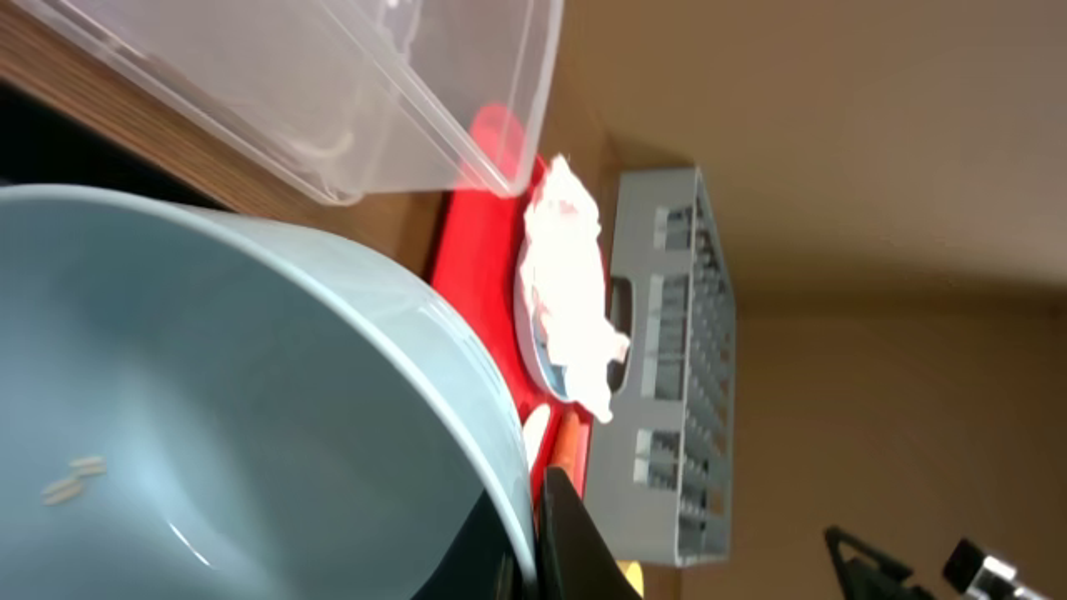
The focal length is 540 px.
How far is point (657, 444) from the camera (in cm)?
58.4
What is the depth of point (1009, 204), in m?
0.671
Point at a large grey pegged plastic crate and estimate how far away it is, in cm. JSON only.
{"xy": [661, 455], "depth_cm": 57.7}
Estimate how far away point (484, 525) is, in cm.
7.0
